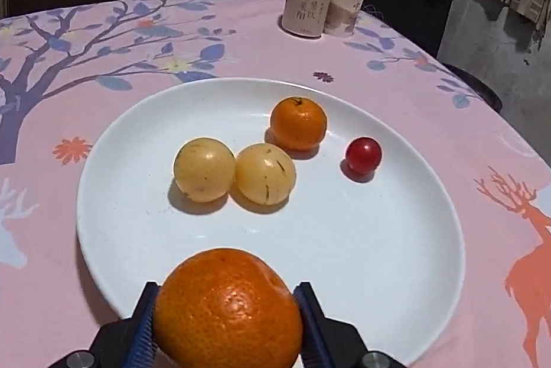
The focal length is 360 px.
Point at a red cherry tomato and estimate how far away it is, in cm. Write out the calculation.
Pixel: (364, 155)
Edge pixels: (363, 136), (363, 175)
Span in pixels = 175 − 136 = 39 px
Real span ≈ 3.0 cm
Depth = focal length × real span / span in pixels = 360 × 3.0 / 39 = 27.7 cm
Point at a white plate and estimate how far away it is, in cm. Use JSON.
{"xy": [410, 239], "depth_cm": 23.9}
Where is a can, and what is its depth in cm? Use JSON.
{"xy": [306, 6], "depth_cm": 46.1}
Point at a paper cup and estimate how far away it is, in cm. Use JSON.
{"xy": [345, 7], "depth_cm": 48.2}
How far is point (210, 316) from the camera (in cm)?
8.9
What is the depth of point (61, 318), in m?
0.183
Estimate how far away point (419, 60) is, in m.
0.495
